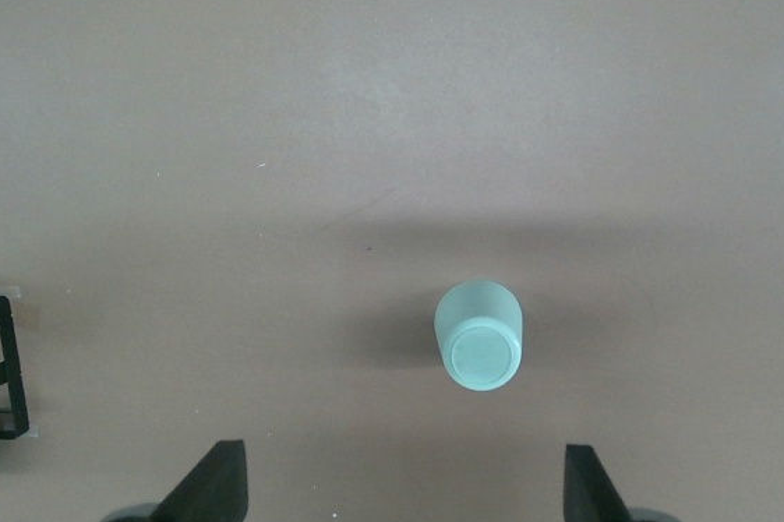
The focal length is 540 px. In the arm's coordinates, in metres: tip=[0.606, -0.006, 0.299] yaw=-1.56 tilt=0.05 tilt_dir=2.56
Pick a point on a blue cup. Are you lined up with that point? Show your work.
Blue cup: at (479, 320)
Spot straight below the gripper: (440, 275)
Offset right in the picture ~ 0.030 m
Offset up in the picture ~ -0.018 m
Picture right, in the arm's axes = (cos(yaw), sin(yaw)) = (cos(-1.56), sin(-1.56)) = (0.011, -1.000)
Picture up, in the arm's axes = (-sin(yaw), cos(yaw)) = (1.000, 0.011)
Move = offset right * picture right + offset up * picture up = 0.030 * (0.011, -1.000) + (-0.018) * (1.000, 0.011) = (-0.018, -0.030) m
Target = tip + move = (0.606, -0.006) + (-0.018, -0.030) = (0.588, -0.036) m
Distance to move = sqrt((-0.018)**2 + (-0.030)**2) = 0.035 m
Lined up (within 0.02 m)? 0.035 >= 0.02, so no
